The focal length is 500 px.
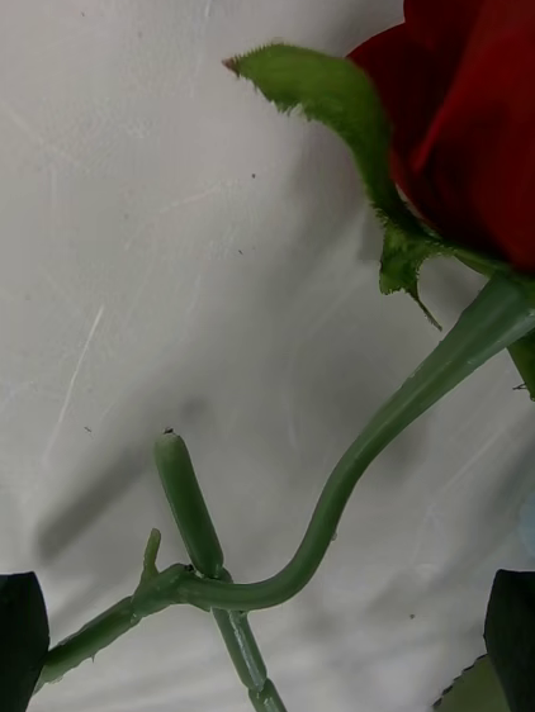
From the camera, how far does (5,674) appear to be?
8.7 cm

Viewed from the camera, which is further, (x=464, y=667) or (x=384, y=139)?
(x=464, y=667)

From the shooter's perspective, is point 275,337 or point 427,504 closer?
point 275,337

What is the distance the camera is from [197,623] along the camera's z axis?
131 mm

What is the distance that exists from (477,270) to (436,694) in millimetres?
148

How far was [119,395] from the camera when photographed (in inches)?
3.82

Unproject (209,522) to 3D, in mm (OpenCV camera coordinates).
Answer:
(-12, 36, 107)

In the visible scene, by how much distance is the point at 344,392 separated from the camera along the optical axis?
0.349 feet

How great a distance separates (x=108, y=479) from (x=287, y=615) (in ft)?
0.217

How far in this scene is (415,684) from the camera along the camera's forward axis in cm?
16.3

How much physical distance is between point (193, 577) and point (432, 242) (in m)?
0.086

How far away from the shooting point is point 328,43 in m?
0.076

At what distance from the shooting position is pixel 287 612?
0.445 ft

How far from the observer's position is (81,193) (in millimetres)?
79

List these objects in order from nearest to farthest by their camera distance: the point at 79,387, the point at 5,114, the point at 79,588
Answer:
the point at 5,114 → the point at 79,387 → the point at 79,588

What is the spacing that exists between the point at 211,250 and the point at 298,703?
5.71 inches

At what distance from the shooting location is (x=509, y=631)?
9.4 centimetres

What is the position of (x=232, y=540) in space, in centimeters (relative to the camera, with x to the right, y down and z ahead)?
(-0.8, 4.4, 12.0)

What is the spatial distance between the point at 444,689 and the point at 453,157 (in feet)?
0.558

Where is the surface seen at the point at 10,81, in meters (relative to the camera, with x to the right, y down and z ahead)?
(-0.038, -0.040, 0.071)

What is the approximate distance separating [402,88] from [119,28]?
45 mm

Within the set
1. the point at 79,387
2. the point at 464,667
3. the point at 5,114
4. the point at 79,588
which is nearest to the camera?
the point at 5,114

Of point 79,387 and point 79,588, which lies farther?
point 79,588
